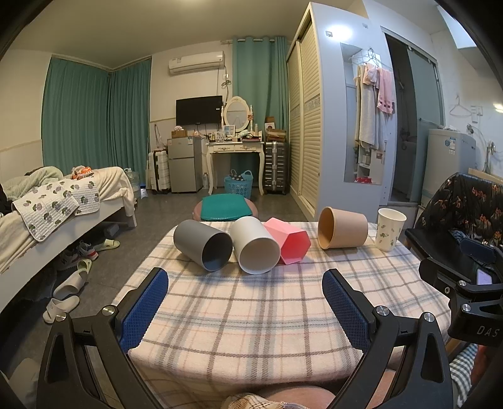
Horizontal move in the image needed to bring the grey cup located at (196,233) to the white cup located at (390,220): right.
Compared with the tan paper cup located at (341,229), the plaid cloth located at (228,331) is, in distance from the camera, closer.
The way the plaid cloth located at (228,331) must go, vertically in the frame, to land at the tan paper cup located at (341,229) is up.
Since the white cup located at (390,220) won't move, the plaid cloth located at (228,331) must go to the right in the image to meet it.
